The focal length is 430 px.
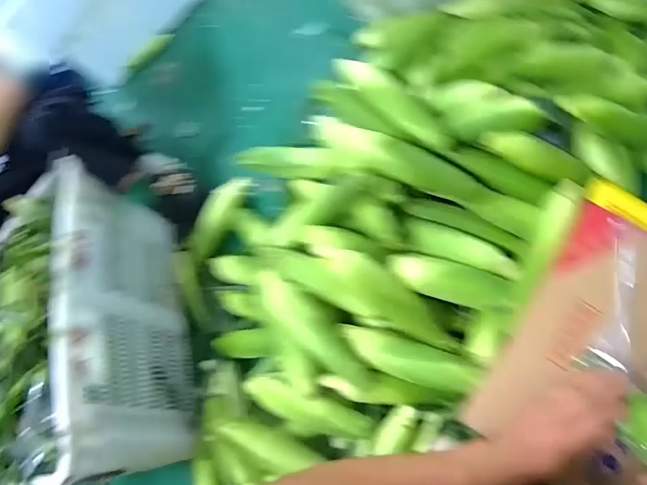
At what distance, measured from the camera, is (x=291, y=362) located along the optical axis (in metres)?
0.649

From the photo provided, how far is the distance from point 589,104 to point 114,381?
90.7cm

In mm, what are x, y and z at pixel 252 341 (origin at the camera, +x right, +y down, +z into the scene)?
(-134, 184, 773)

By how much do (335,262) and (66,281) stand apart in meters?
0.470

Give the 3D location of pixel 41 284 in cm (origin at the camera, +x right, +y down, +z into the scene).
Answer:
(-54.0, 6.4, 68.2)

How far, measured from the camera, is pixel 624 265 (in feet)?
1.250

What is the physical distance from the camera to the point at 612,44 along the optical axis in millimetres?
591

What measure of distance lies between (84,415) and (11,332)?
304mm

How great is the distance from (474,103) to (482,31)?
17.5cm

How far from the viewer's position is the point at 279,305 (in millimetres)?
674

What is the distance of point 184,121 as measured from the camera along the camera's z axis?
1259 millimetres

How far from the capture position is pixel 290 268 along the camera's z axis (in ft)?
2.151

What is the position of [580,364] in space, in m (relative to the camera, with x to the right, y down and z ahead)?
(0.260, 0.114, 0.359)

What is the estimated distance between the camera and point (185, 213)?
1.067 meters

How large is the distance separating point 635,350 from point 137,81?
183.4 centimetres

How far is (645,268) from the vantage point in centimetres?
36.7

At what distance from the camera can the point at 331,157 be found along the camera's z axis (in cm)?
76.3
